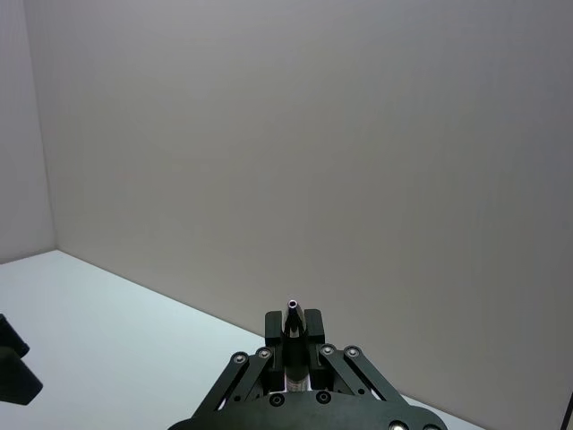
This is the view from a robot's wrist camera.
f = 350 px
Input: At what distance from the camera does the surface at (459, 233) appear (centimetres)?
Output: 37.5 centimetres.
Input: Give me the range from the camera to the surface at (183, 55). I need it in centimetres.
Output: 51.5 centimetres.
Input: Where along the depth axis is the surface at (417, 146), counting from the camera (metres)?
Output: 0.379 metres.
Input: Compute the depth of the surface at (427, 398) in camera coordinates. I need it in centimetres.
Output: 43.5 centimetres.
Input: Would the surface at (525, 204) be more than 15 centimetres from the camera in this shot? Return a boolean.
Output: True
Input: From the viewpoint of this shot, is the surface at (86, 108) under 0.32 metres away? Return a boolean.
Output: False
